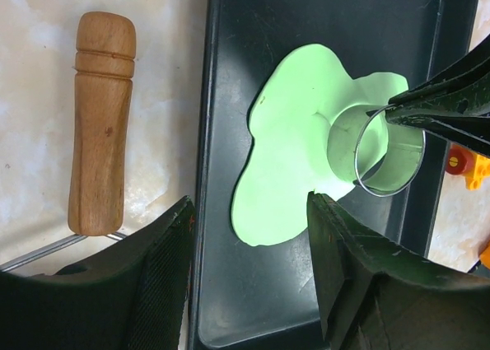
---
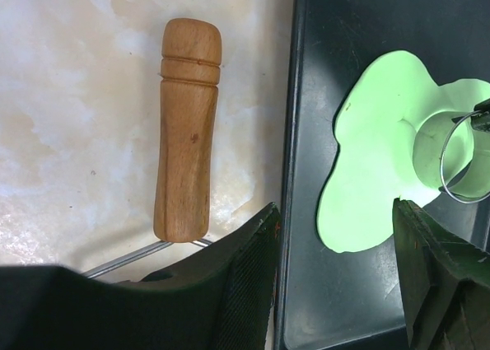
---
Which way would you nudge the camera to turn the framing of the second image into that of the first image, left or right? right
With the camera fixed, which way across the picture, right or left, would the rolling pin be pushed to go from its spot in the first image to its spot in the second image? right
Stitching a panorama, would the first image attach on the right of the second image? yes
